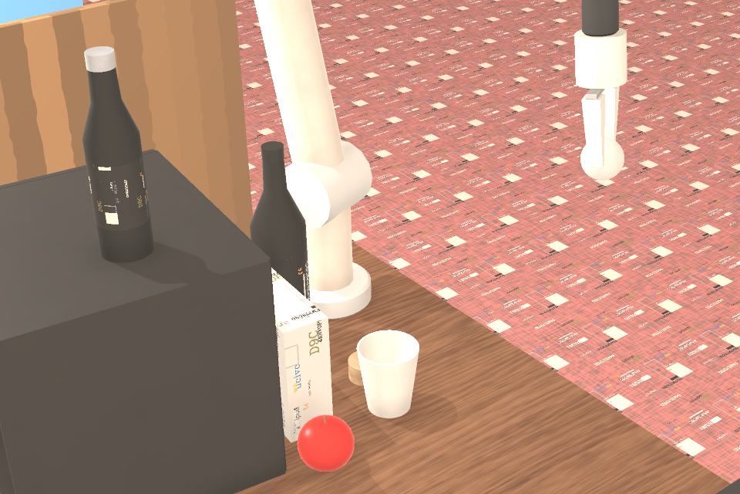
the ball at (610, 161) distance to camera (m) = 1.36
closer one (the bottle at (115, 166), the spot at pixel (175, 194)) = bottle at (115, 166)
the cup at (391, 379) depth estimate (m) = 1.46
